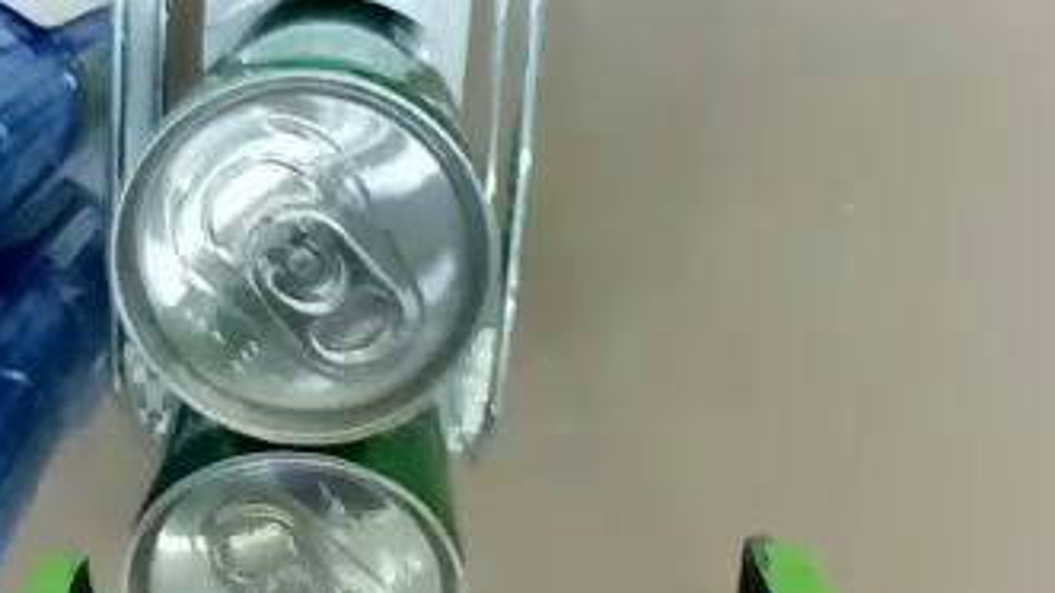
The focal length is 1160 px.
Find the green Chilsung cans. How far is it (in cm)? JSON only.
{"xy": [304, 250], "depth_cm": 15.1}
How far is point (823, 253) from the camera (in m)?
0.31
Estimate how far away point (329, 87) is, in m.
0.15
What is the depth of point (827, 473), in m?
0.33
